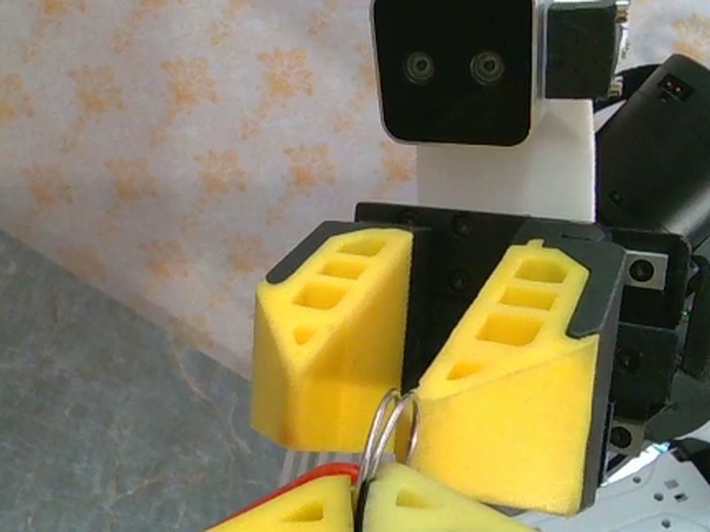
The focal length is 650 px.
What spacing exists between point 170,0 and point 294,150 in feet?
0.58

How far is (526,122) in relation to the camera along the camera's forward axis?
0.531 feet

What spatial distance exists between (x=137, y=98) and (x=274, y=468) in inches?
15.20

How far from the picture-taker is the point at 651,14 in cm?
56.5

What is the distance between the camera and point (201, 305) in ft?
2.41

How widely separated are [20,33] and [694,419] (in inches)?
25.42

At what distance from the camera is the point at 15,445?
1.580 feet

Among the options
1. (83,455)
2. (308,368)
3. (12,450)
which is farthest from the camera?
(83,455)

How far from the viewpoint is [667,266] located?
0.16 metres

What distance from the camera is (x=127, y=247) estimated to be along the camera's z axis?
0.71 m

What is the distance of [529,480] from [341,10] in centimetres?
54.8

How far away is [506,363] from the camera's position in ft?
0.35

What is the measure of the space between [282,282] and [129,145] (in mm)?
571

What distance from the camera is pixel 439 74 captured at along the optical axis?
16.5 cm

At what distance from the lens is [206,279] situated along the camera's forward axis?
71.9 centimetres

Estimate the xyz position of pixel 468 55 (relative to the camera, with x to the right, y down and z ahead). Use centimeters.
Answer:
(2.8, -5.2, 16.0)

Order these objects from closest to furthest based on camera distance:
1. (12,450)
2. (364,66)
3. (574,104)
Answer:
(574,104) → (12,450) → (364,66)

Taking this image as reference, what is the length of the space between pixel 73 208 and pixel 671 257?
656 millimetres

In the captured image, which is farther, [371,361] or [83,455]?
[83,455]

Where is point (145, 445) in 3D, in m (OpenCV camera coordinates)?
(-0.179, 0.154, 0.555)

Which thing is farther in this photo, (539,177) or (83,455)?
(83,455)

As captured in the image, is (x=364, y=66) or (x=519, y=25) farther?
(x=364, y=66)

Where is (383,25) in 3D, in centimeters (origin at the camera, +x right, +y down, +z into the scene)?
(0.7, -6.1, 16.4)
